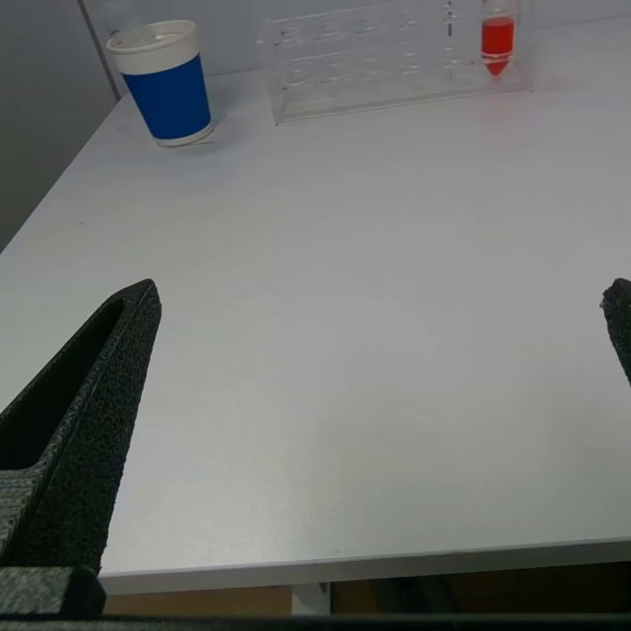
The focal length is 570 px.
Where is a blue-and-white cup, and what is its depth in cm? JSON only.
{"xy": [155, 51], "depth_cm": 46.8}
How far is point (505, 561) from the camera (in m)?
0.214
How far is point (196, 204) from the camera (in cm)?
44.0
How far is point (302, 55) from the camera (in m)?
0.543
